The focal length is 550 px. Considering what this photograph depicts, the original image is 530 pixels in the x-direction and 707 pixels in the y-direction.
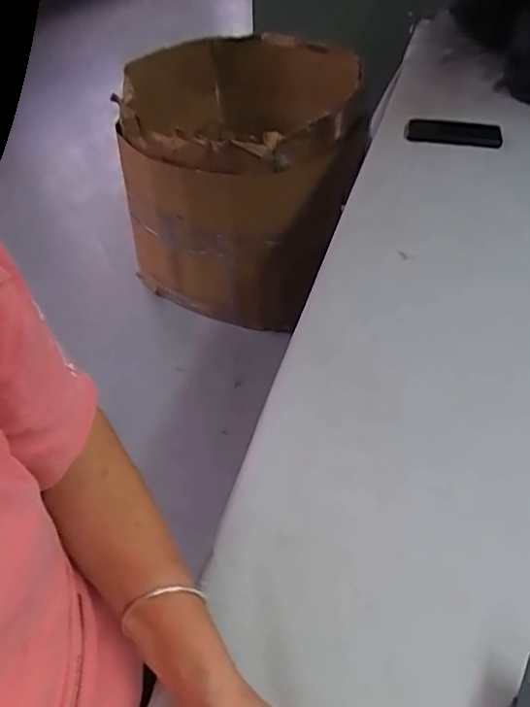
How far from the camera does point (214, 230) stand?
1581 millimetres

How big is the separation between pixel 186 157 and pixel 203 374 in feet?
1.875

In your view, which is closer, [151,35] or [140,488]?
[140,488]

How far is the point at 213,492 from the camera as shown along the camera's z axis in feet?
4.649

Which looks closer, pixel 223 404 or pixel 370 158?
pixel 370 158

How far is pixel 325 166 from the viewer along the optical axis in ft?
4.385

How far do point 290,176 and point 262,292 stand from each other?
36.6 cm

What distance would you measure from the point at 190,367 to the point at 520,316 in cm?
103.6

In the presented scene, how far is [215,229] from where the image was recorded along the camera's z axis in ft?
5.167

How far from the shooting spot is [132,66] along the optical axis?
1452 millimetres

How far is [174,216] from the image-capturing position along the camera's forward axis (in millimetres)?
1587

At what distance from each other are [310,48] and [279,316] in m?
0.844

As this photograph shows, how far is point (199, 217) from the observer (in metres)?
1.568

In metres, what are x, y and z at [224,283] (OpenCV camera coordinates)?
(-0.121, -0.212, 1.663)

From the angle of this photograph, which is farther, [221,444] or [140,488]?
[221,444]

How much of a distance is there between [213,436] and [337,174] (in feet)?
2.406

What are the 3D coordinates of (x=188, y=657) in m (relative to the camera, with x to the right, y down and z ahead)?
(-0.046, 0.184, 0.334)

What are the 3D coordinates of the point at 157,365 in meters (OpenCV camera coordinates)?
(-0.306, 0.035, 1.576)

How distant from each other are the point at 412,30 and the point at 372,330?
3.882ft

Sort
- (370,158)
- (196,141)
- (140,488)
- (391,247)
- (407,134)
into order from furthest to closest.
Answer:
1. (196,141)
2. (370,158)
3. (407,134)
4. (391,247)
5. (140,488)

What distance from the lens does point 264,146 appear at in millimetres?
1357

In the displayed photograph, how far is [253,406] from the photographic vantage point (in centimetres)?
145.7

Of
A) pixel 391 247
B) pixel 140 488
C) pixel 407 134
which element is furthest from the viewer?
pixel 407 134
